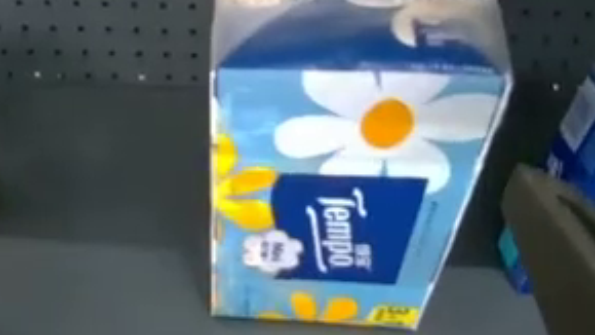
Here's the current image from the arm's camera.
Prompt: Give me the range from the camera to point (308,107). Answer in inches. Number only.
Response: 12.7

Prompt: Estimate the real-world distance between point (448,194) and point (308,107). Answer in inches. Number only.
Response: 3.7

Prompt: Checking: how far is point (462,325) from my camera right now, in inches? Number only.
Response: 18.2

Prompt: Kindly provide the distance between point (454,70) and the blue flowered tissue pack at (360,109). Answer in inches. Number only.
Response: 1.7

